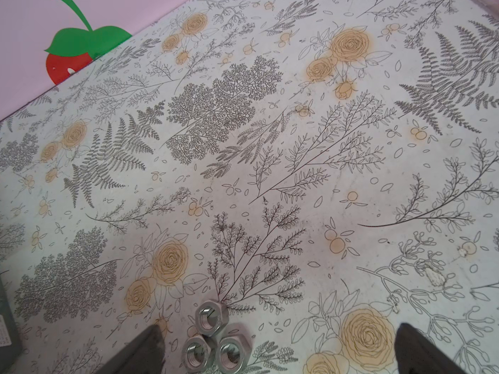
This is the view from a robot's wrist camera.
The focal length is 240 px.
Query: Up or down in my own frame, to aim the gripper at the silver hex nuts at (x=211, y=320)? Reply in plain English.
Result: In the gripper frame, pointing straight at the silver hex nuts at (x=211, y=320) requires the gripper to move down.
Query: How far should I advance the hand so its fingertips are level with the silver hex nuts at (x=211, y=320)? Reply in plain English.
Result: The approach-axis offset between the TCP and the silver hex nuts at (x=211, y=320) is 7.5 cm.
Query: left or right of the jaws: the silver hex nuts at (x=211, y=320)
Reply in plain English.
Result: Relative to my fingers, the silver hex nuts at (x=211, y=320) are on my left.
